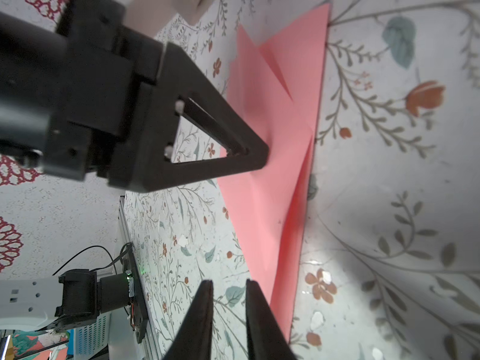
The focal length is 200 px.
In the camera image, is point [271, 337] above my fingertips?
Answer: no
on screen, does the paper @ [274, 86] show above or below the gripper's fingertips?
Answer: above
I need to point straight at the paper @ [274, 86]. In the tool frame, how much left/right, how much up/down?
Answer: right by 3 centimetres, up by 8 centimetres
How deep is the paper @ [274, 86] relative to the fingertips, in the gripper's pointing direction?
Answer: 9 centimetres
